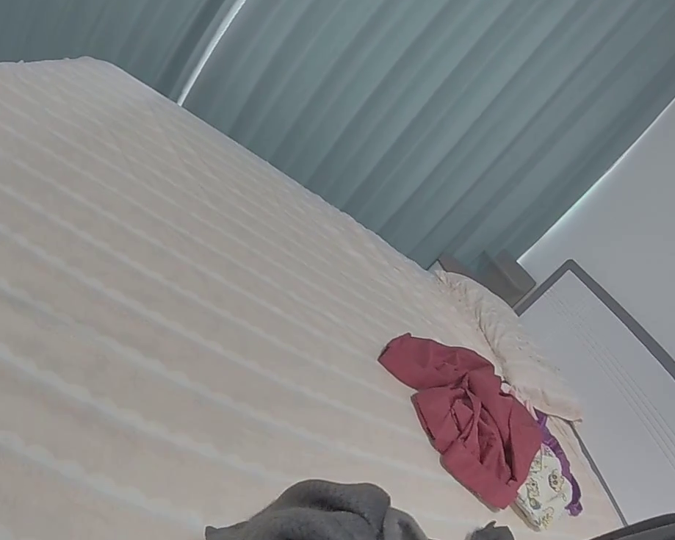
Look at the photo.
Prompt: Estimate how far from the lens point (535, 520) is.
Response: Approx. 55.9 centimetres

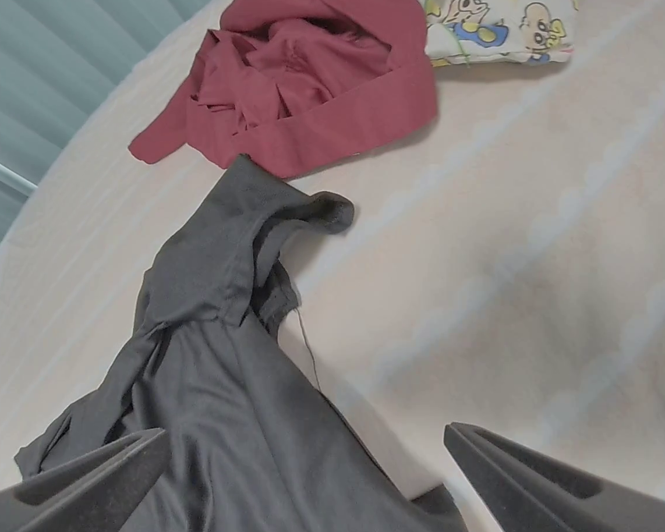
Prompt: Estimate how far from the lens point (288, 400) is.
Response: Approx. 14.7 centimetres

